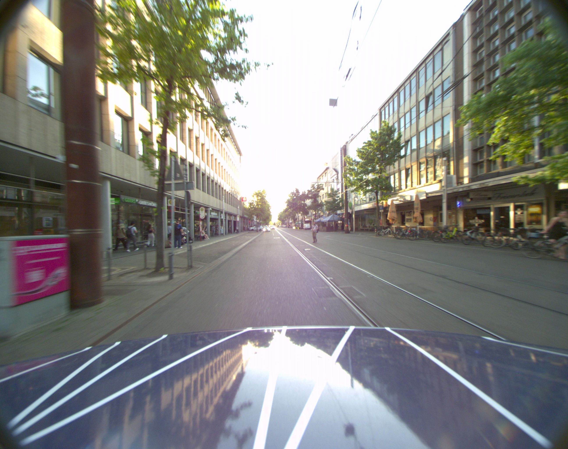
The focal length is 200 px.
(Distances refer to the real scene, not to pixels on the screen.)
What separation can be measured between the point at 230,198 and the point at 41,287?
3428 centimetres

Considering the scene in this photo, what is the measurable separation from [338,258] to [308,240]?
10.9 m

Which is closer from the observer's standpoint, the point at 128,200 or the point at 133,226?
the point at 128,200

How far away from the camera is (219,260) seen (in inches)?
395

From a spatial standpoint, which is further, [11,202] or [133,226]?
[133,226]

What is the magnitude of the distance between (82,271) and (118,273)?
13.0 ft

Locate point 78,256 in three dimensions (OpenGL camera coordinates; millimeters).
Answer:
(-3876, -558, -3751)

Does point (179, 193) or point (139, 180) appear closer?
point (179, 193)

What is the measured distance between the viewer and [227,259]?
10.3m

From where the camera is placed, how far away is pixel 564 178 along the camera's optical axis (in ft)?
23.1

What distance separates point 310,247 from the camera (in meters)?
14.4

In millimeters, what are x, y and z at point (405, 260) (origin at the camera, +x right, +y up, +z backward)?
(5351, -1472, -8841)

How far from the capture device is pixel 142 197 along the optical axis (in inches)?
587

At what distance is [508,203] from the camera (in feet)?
42.5

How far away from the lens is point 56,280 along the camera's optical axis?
337 cm

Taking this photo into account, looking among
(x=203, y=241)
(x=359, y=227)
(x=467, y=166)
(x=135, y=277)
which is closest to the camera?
(x=135, y=277)

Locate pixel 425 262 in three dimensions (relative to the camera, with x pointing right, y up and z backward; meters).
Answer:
(5.81, -1.46, -8.25)

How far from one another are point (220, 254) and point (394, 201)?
17.7m

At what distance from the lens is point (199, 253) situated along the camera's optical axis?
40.7 ft

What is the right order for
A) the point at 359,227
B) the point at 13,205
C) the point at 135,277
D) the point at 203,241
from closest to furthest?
the point at 135,277 < the point at 13,205 < the point at 203,241 < the point at 359,227

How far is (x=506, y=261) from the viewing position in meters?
7.53

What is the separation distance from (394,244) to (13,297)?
16.0 m

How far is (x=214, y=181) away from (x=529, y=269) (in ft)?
89.0
